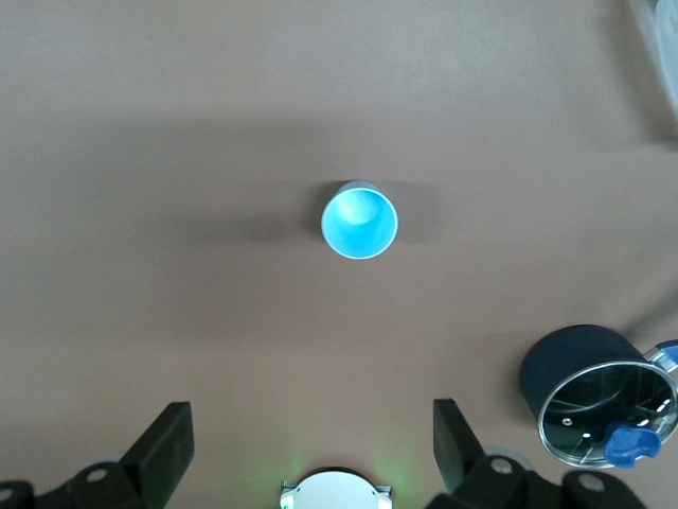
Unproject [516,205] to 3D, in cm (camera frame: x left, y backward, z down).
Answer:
(-20.8, -48.7, -6.1)

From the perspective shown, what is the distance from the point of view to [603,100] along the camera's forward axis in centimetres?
43.4

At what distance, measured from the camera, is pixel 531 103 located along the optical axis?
0.438m

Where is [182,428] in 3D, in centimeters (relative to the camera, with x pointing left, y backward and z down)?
(5.5, -14.1, 6.0)

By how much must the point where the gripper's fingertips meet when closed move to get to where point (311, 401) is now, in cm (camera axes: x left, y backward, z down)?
(3.4, -45.8, 16.1)

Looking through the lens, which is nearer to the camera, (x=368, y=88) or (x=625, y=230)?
(x=368, y=88)

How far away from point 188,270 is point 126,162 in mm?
151

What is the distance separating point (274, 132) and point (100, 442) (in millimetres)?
593

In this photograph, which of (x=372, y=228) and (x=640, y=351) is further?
(x=640, y=351)

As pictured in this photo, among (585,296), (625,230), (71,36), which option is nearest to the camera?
(71,36)

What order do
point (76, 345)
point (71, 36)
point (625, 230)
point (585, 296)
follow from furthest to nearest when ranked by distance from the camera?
point (76, 345) → point (585, 296) → point (625, 230) → point (71, 36)

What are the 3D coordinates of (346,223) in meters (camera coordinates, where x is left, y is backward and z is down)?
(-0.006, -0.493, -0.039)

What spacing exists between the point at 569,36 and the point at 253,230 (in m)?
0.403

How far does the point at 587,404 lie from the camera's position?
22.41 inches

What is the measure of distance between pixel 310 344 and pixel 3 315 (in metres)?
0.437

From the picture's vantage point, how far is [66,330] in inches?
22.94

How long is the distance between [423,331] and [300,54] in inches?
14.80

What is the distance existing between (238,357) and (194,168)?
275 mm

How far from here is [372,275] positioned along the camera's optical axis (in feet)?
1.744

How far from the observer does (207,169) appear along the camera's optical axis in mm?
481

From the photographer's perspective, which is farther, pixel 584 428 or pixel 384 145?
pixel 584 428

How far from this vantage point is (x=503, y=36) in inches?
16.28

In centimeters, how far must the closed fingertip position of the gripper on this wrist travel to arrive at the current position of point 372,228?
33.5

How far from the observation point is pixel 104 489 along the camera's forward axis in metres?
0.098

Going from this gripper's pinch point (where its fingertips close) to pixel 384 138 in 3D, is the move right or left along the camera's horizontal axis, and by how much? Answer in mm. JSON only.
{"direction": "right", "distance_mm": 58}

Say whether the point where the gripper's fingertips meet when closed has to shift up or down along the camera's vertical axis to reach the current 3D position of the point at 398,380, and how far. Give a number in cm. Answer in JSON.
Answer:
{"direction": "down", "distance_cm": 12.1}

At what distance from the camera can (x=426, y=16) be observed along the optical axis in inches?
16.11
